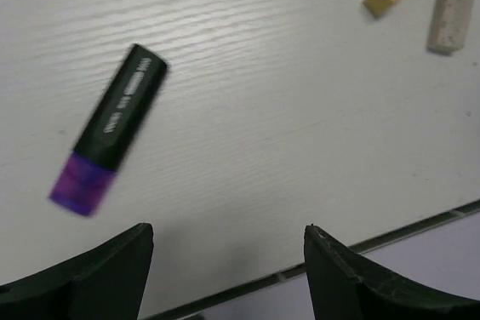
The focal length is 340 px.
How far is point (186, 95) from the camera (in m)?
0.209
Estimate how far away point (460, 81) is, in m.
0.237
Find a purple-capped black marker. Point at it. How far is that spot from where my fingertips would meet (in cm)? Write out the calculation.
Where the fingertips would meet: at (226, 232), depth ≈ 14.9 cm
Purple-capped black marker: at (100, 149), depth ≈ 19.1 cm
Ahead = object depth - fingertip depth = 19.1 - 14.9 = 4.2 cm
Right of the fingertips ≈ -7.4 cm
Down from the fingertips ≈ -4.3 cm
Straight-line distance = √(ahead² + right² + down²) = √(4.2² + (-7.4)² + (-4.3)²) = 9.5 cm
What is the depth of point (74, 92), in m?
0.198
